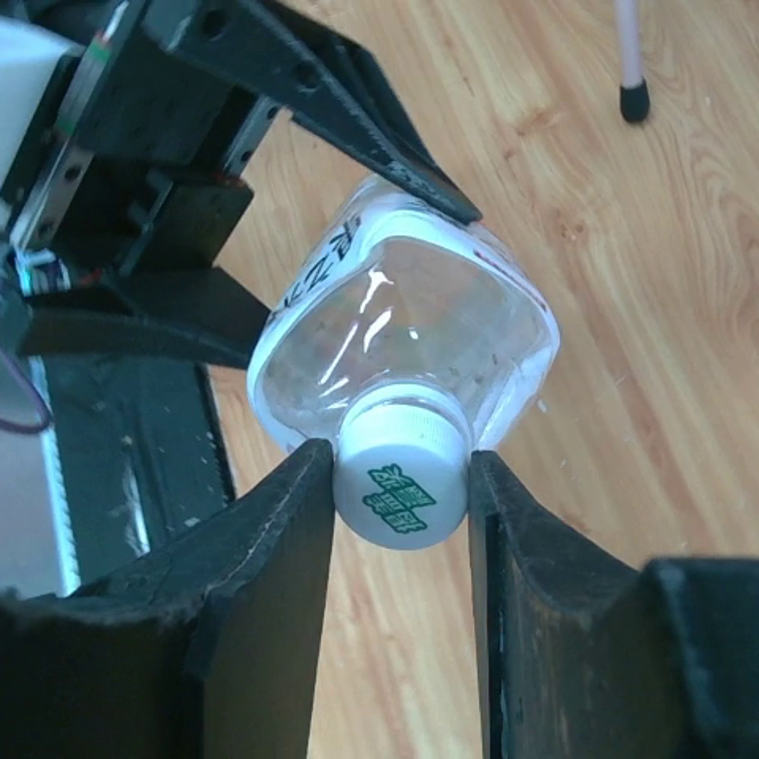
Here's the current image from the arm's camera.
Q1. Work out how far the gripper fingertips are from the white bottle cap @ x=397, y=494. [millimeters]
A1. 12

